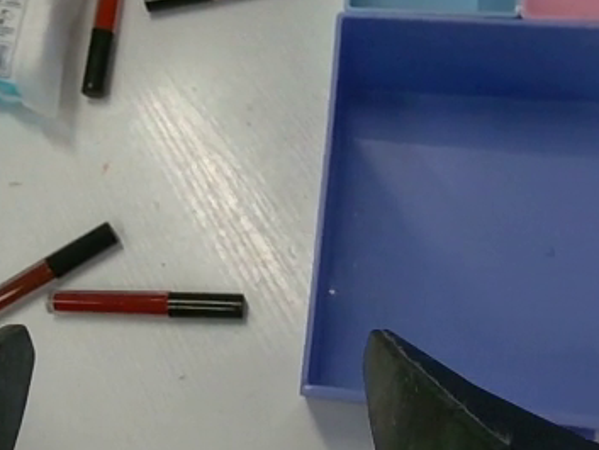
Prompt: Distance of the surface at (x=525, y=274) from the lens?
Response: Approximately 33.6 cm.

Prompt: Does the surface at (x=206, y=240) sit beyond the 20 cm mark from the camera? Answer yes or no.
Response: Yes.

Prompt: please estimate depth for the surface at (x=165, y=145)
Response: Approximately 36.5 cm.

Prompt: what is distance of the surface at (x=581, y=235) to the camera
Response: Approximately 34.0 cm.

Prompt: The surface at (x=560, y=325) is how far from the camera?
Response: Approximately 32.9 cm.

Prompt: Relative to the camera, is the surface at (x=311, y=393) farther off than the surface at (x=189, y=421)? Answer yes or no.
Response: No.

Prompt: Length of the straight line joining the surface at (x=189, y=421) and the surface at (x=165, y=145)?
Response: Approximately 14.9 cm.

